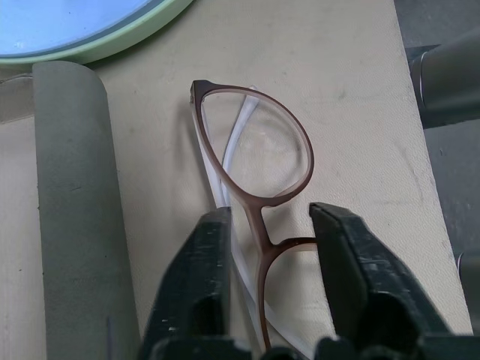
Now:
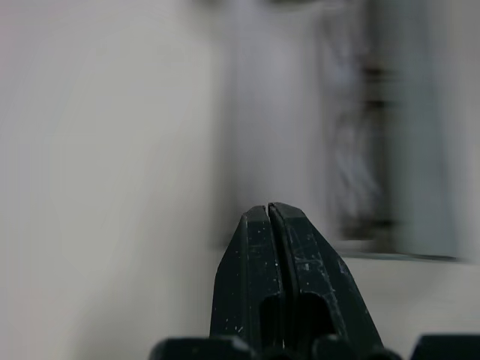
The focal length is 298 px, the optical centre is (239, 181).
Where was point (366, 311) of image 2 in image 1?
on the gripper
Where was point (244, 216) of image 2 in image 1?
on the gripper
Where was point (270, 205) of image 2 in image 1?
on the gripper
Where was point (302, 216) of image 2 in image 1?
on the gripper
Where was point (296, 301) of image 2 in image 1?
on the gripper
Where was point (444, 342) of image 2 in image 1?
on the gripper
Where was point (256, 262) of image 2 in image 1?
on the gripper
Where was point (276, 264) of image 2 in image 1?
on the gripper
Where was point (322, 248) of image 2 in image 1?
on the gripper
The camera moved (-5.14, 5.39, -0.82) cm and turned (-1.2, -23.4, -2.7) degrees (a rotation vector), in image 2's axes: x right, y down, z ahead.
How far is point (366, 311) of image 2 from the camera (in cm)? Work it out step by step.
Match in image 1: it moves with the camera, so can't triangulate
Depth ≈ 5.8 cm
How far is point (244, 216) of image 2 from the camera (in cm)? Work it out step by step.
Match in image 1: it moves with the camera, so can't triangulate
Depth ≈ 8.3 cm
